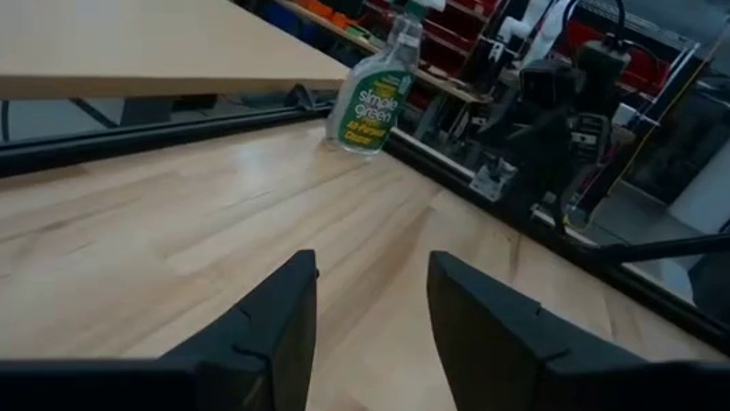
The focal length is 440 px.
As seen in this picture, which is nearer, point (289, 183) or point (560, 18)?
point (289, 183)

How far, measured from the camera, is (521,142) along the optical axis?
1.848 feet

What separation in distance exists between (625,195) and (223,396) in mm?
6059

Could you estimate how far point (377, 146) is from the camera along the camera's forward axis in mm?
734

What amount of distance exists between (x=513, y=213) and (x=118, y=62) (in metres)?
0.62

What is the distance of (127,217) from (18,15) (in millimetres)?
348

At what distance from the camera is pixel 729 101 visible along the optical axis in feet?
15.25

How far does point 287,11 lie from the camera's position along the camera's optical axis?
3.53 metres

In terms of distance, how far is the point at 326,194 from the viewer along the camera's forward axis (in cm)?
54.6

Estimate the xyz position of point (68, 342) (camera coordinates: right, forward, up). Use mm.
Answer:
(-166, 239, -77)

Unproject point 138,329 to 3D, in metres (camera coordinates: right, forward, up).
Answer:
(-0.140, 0.266, -0.077)

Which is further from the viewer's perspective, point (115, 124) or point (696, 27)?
point (696, 27)

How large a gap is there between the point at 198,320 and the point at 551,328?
270mm

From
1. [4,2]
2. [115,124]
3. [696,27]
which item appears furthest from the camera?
[696,27]

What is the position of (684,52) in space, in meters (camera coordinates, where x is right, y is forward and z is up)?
(3.205, 4.549, 1.539)

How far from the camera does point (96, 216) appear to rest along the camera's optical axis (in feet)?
1.09

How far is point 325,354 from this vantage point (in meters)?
0.32

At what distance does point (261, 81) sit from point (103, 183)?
0.40 m

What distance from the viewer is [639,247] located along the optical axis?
2.322 ft

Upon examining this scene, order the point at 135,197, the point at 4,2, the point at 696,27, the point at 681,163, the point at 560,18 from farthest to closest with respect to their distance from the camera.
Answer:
the point at 681,163 > the point at 696,27 > the point at 560,18 > the point at 4,2 > the point at 135,197

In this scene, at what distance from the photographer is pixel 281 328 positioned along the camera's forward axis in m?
0.07

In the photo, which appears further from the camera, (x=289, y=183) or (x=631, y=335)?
(x=631, y=335)

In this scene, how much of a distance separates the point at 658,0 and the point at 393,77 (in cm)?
509.4
